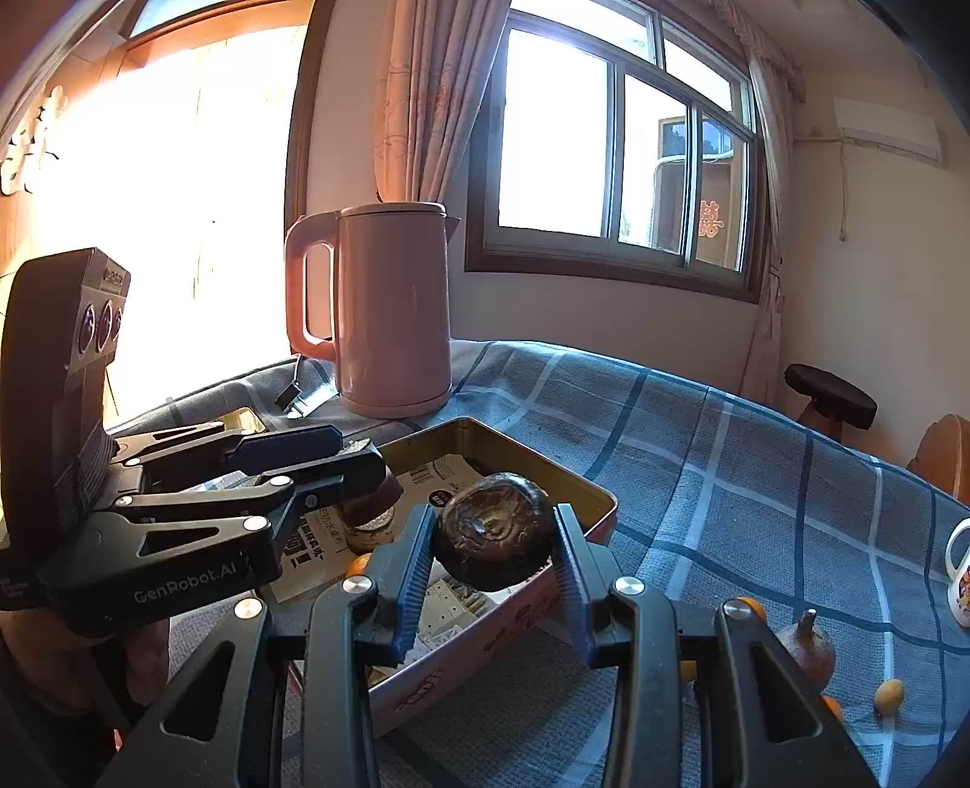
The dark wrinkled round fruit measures 1.5 inches across.
